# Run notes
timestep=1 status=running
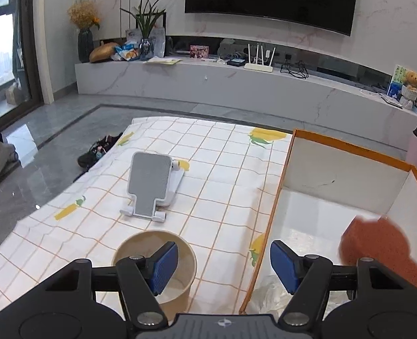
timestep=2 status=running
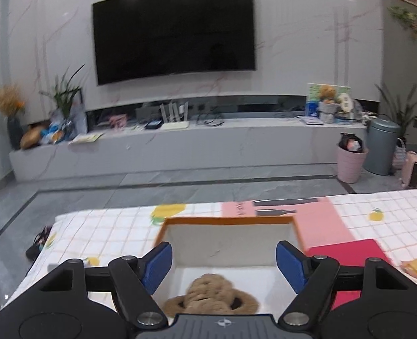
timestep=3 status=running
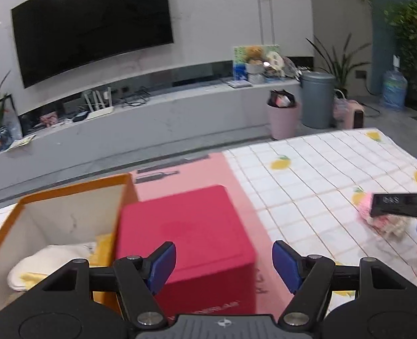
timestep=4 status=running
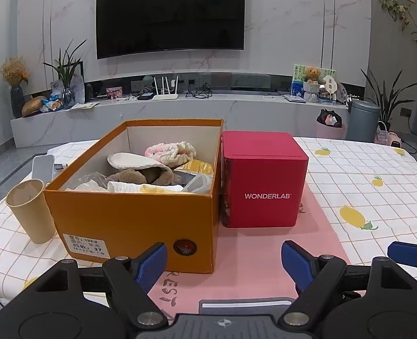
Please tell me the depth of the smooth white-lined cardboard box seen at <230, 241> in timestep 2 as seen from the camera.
Approximately 40.5 cm.

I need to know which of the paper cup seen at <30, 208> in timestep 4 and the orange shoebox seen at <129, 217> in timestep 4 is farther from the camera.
The paper cup.

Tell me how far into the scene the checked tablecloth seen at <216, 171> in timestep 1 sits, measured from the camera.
Approximately 46.8 cm.

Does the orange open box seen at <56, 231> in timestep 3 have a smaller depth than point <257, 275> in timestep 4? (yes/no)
No.

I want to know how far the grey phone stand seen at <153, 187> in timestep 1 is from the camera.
Approximately 37.0 cm.

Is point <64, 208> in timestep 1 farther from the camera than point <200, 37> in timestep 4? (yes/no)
No.

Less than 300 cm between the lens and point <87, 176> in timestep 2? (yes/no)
Yes.

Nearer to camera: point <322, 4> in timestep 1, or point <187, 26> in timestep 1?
Point <322, 4> in timestep 1.

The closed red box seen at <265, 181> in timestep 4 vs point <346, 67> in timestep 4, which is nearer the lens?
The closed red box seen at <265, 181> in timestep 4.

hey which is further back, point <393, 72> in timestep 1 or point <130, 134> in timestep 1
Point <393, 72> in timestep 1.

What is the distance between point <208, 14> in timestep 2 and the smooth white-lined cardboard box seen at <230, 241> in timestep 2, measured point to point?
Approximately 163.8 cm.

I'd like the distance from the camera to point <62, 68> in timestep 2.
Approximately 172.2 cm.

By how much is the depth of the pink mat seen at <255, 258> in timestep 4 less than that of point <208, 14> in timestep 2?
120.7 cm.

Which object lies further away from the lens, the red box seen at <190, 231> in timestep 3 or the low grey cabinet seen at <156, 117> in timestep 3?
The low grey cabinet.

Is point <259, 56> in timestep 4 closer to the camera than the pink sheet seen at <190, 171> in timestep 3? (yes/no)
No.

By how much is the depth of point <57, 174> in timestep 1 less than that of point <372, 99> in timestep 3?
101.7 cm.

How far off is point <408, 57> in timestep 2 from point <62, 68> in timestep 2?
Approximately 308.2 cm.

